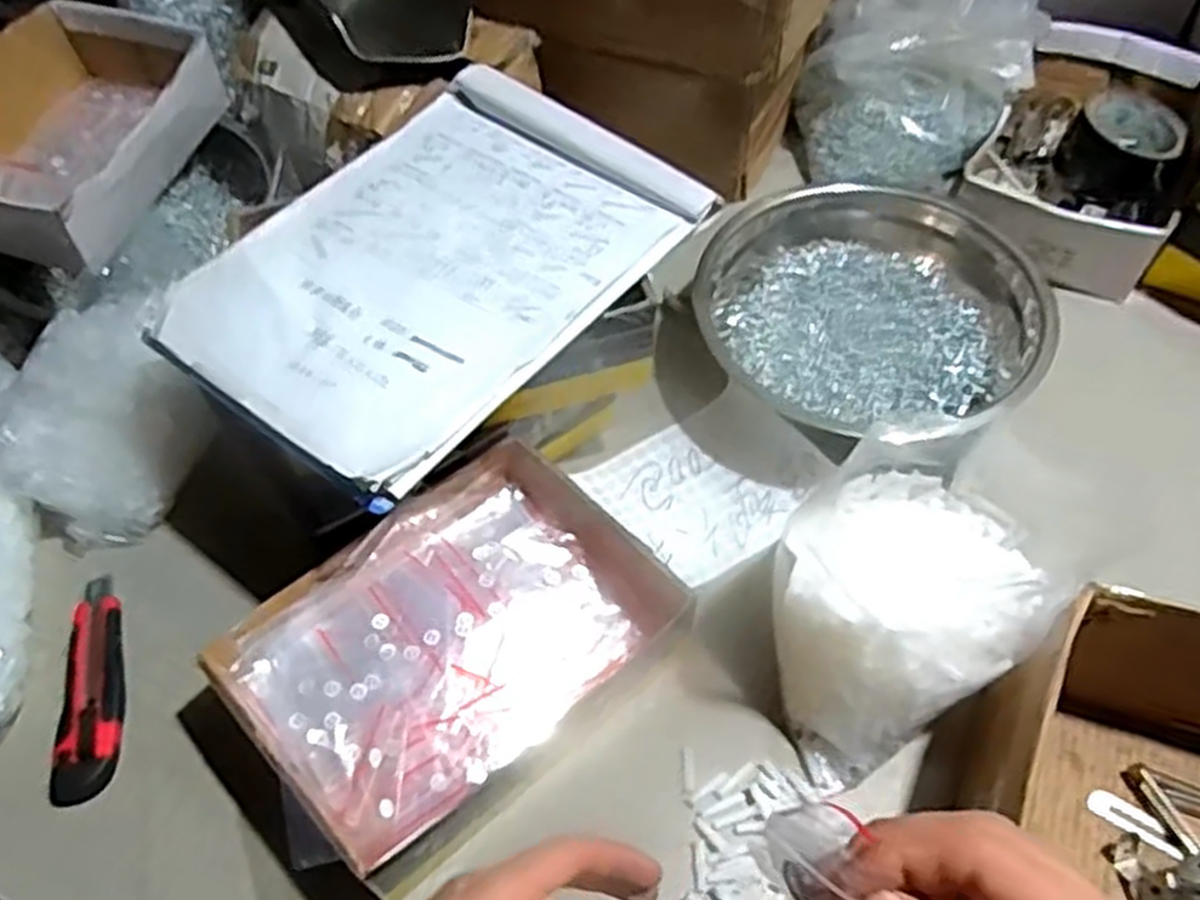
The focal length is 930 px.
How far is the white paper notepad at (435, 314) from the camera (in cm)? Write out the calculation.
Edges: (253, 427), (588, 118)
True size parallel to the image plane ≈ 28.4 cm
Size in the image = √((588 − 253)² + (427 − 118)²) = 456 px
Distance from the camera = focal length × true size ÷ size in the image = 930 × 28.4 ÷ 456 = 57.9 cm
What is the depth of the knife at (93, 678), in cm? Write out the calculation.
Edges: (107, 576), (74, 807)
True size parallel to the image plane ≈ 15.4 cm
Size in the image = √((107 − 74)² + (807 − 576)²) = 233 px
Distance from the camera = focal length × true size ÷ size in the image = 930 × 15.4 ÷ 233 = 61.5 cm
